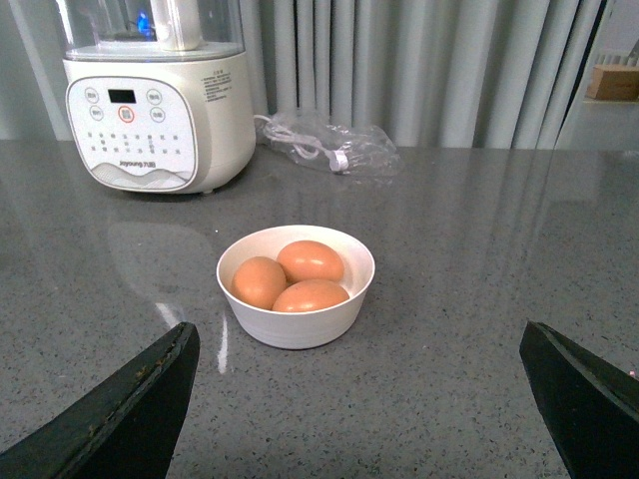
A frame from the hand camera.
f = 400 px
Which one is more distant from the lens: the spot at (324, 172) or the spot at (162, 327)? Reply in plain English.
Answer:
the spot at (324, 172)
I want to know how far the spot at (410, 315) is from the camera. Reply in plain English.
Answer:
Approximately 0.321 m.
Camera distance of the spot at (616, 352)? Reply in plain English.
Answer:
It's 0.287 m away.
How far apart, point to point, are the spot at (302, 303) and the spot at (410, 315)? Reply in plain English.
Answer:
Around 0.102 m, point to point.
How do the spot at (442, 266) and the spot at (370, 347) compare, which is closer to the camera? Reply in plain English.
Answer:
That would be the spot at (370, 347).
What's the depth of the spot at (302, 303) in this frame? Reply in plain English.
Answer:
The camera is 0.269 m from the spot at (302, 303).
